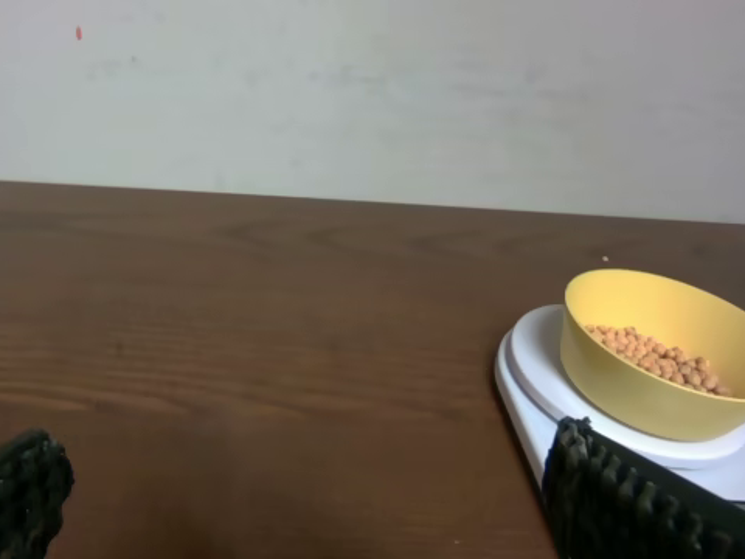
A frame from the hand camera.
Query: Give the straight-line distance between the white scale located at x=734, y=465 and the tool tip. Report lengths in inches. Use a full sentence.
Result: The distance separating the white scale from the fingertips is 12 inches.
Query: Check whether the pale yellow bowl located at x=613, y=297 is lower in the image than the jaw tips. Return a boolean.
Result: False.
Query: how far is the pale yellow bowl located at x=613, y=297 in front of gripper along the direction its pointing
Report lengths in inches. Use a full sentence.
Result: The approach-axis offset between the TCP and the pale yellow bowl is 9 inches.
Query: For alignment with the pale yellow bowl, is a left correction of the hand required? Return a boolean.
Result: False
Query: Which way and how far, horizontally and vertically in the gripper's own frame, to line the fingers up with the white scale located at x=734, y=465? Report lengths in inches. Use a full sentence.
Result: The alignment correction needed for the white scale located at x=734, y=465 in the gripper's frame is 9 inches right and 6 inches down.
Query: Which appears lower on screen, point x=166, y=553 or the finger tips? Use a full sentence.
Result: In the photo, point x=166, y=553 appears lower than the finger tips.
